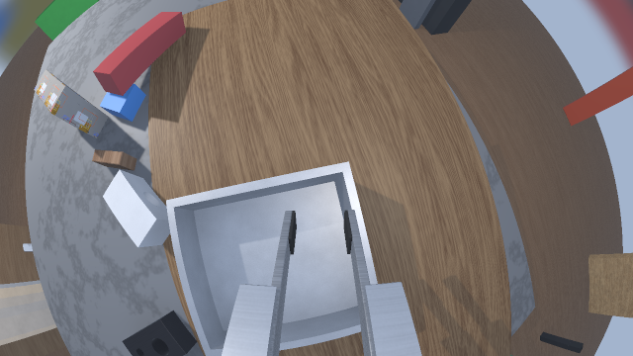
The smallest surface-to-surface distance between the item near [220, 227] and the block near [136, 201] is 15 millimeters.
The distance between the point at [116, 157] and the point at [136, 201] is 69 millimeters.
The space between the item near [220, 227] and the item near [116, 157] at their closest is 87 millimeters.
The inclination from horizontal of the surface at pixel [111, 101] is 0°.
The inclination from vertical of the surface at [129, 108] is 1°.
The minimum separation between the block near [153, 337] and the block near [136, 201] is 70 millimeters.
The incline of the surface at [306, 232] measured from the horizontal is 0°.
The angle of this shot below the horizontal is 78°.
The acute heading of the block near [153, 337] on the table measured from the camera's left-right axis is 36°.
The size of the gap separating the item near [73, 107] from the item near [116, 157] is 44 millimeters.
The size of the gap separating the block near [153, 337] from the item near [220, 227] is 32 millimeters.
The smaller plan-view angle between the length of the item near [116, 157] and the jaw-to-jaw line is 6°.
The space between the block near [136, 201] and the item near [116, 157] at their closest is 17 millimeters.
